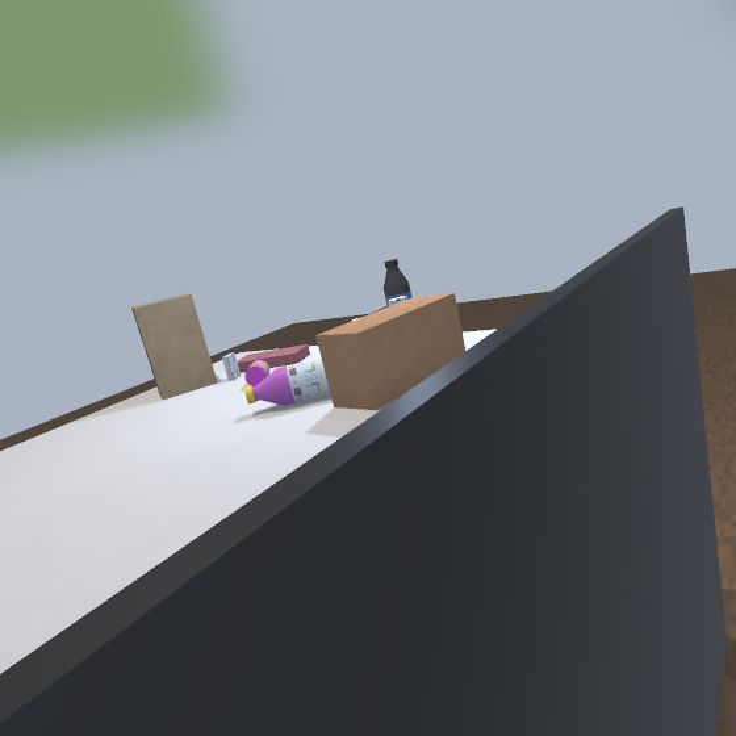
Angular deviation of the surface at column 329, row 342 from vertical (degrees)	1
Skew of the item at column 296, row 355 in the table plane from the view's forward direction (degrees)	72
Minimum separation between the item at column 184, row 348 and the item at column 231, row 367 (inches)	1.1
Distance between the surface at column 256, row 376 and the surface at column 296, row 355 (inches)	6.5
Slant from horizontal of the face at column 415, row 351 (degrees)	90
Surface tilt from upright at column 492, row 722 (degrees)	0
